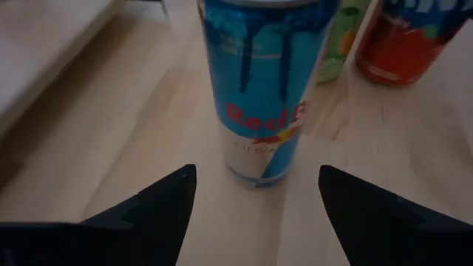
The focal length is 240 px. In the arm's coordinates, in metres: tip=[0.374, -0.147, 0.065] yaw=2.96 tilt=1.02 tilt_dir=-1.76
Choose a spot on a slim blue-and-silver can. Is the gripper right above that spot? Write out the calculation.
Slim blue-and-silver can: at (264, 34)
Going straight down, the gripper lands at: (252, 224)
Error right in the image ≈ -0.002 m
Error up in the image ≈ 0.019 m
Image right, in the arm's axes = (cos(yaw), sin(yaw)) = (cos(2.96), sin(2.96)) = (-0.984, 0.181)
Image up, in the arm's axes = (-sin(yaw), cos(yaw)) = (-0.181, -0.984)
Move = error right × image right + error up × image up = -0.002 × (-0.984, 0.181) + 0.019 × (-0.181, -0.984) = (-0.001, -0.019) m
Target = tip + move = (0.374, -0.147) + (-0.001, -0.019) = (0.373, -0.166) m
Distance to move = √((-0.001)² + (-0.019)²) = 0.019 m
Lined up (within 0.02 m)? 0.019 < 0.02, so yes
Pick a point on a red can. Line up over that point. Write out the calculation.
Red can: at (414, 26)
Going straight down, the gripper lands at: (252, 224)
Error right in the image ≈ 0.122 m
Error up in the image ≈ 0.121 m
Image right, in the arm's axes = (cos(yaw), sin(yaw)) = (cos(2.96), sin(2.96)) = (-0.984, 0.181)
Image up, in the arm's axes = (-sin(yaw), cos(yaw)) = (-0.181, -0.984)
Move = error right × image right + error up × image up = 0.122 × (-0.984, 0.181) + 0.121 × (-0.181, -0.984) = (-0.142, -0.097) m
Target = tip + move = (0.374, -0.147) + (-0.142, -0.097) = (0.232, -0.244) m
Distance to move = √((-0.142)² + (-0.097)²) = 0.172 m
Lined up to begin with (within 0.02 m)? 0.172 ≥ 0.02, so no
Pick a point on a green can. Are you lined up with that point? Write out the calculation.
Green can: at (337, 46)
Going straight down, the gripper lands at: (252, 224)
Error right in the image ≈ 0.071 m
Error up in the image ≈ 0.126 m
Image right, in the arm's axes = (cos(yaw), sin(yaw)) = (cos(2.96), sin(2.96)) = (-0.984, 0.181)
Image up, in the arm's axes = (-sin(yaw), cos(yaw)) = (-0.181, -0.984)
Move = error right × image right + error up × image up = 0.071 × (-0.984, 0.181) + 0.126 × (-0.181, -0.984) = (-0.093, -0.111) m
Target = tip + move = (0.374, -0.147) + (-0.093, -0.111) = (0.281, -0.258) m
Distance to move = √((-0.093)² + (-0.111)²) = 0.145 m
Lined up (within 0.02 m)? 0.145 ≥ 0.02, so no
